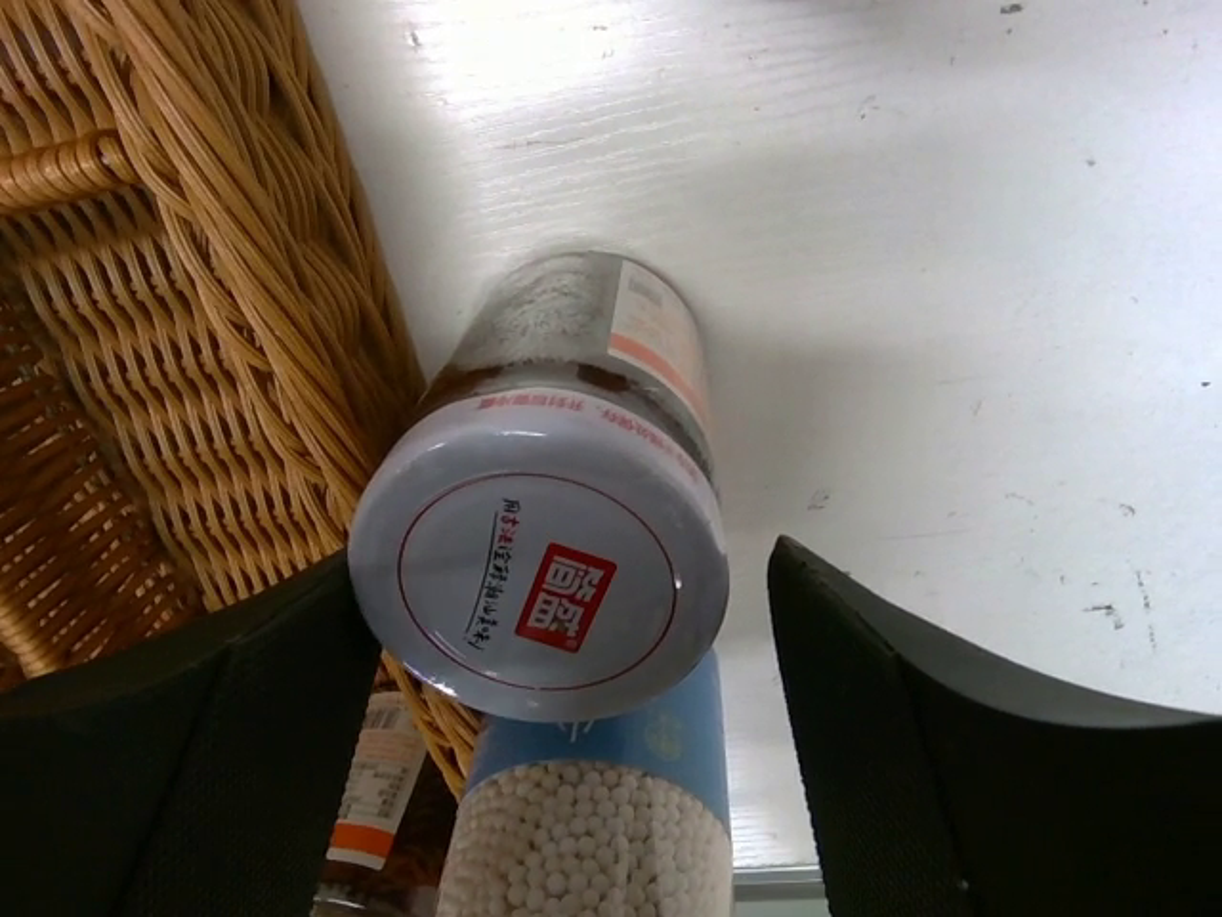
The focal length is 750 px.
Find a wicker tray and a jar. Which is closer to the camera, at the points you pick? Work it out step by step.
Wicker tray: at (210, 386), depth: about 20.3 cm
Jar: at (600, 816), depth: about 13.6 cm
Comparison: 13.6 < 20.3
Closer to the camera: jar
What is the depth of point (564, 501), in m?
0.110
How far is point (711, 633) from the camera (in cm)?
12.4
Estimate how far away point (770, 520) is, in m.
0.221
